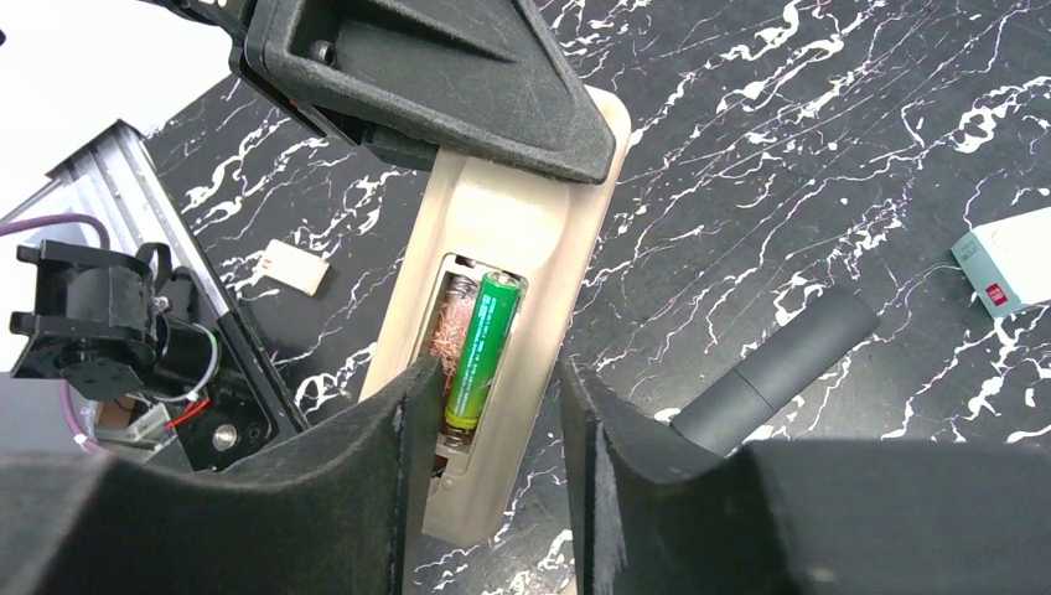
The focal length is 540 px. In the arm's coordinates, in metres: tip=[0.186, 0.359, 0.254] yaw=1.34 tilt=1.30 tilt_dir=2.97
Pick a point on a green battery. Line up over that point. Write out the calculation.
Green battery: at (501, 290)
Spot straight below the gripper: (498, 366)
Offset right in the image ≈ 0.005 m
Offset up in the image ≈ 0.014 m
Image right, in the arm's axes = (cos(yaw), sin(yaw)) = (cos(1.34), sin(1.34)) = (0.229, 0.973)
Image up, in the arm's axes = (-sin(yaw), cos(yaw)) = (-0.973, 0.229)
Move = offset right × image right + offset up × image up = 0.005 × (0.229, 0.973) + 0.014 × (-0.973, 0.229) = (-0.012, 0.008) m
Target = tip + move = (0.186, 0.359) + (-0.012, 0.008) = (0.174, 0.367) m
Length of the move = √((-0.012)² + 0.008²) = 0.014 m
Lined up before the move (within 0.02 m)? 0.014 < 0.02, so yes
